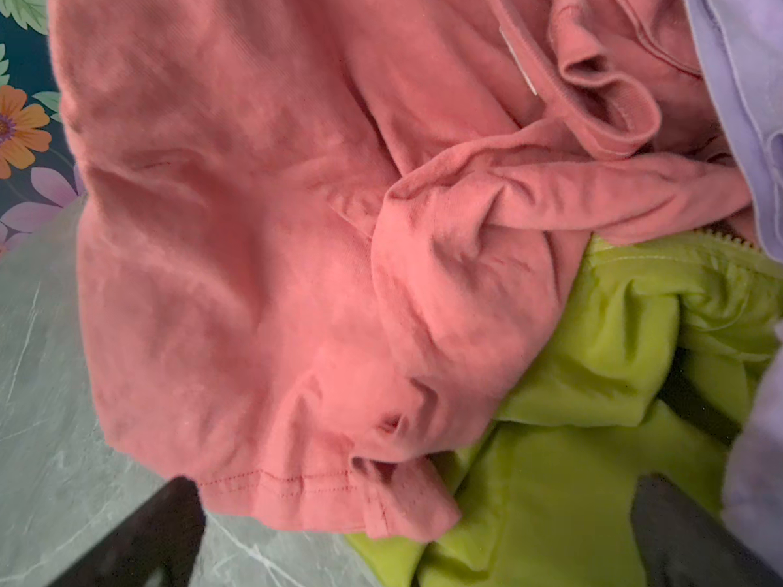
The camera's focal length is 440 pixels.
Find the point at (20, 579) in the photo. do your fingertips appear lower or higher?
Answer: higher
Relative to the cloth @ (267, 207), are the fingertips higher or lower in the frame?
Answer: lower
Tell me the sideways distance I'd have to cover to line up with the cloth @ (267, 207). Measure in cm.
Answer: 5.8 to the left
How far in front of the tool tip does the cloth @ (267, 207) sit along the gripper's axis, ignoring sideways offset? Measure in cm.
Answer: 10.6
